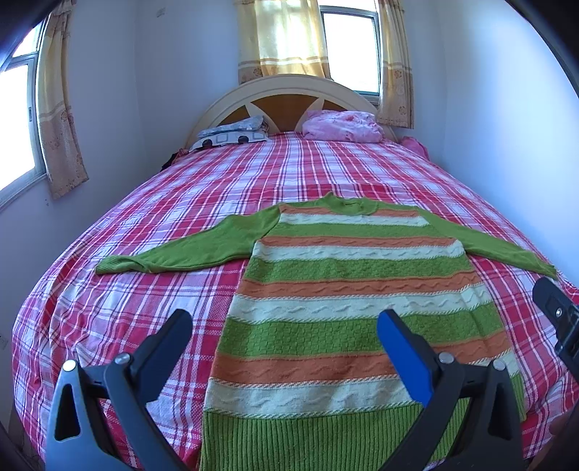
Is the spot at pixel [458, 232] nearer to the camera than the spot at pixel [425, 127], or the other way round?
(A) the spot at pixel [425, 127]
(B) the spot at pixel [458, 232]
B
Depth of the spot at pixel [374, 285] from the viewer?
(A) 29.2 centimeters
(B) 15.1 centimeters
A
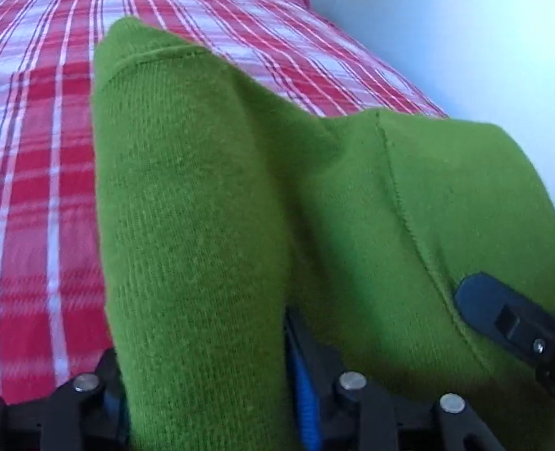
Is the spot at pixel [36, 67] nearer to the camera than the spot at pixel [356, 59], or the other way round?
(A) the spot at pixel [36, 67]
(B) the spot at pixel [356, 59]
A
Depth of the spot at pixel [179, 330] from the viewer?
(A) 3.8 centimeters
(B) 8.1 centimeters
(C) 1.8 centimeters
B
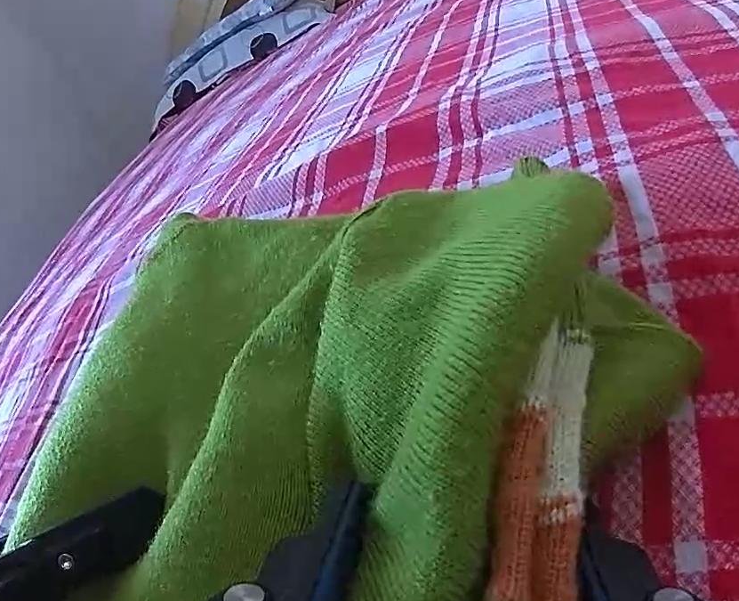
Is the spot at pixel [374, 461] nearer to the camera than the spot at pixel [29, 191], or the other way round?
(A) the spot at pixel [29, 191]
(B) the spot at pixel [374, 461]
B
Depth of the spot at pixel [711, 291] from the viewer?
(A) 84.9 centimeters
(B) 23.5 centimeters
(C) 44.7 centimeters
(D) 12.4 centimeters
D
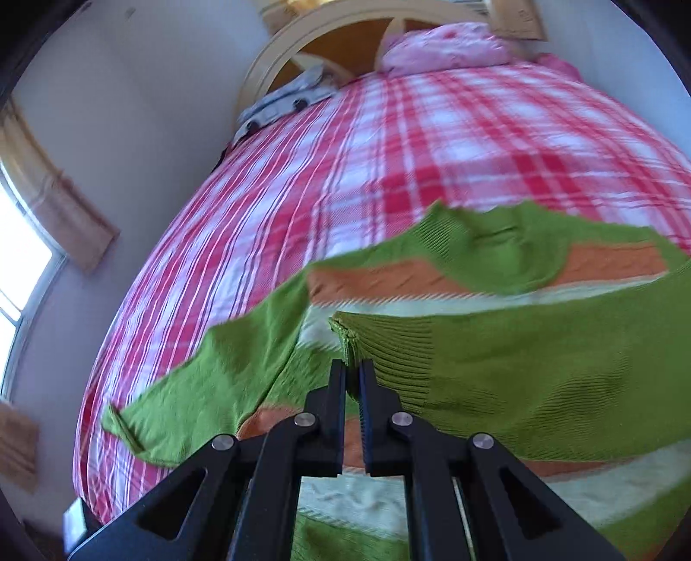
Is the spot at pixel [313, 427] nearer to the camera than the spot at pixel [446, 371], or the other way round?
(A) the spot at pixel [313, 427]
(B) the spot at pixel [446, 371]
A
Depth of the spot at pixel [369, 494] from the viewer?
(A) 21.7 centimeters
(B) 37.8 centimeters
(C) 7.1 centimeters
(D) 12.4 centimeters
D
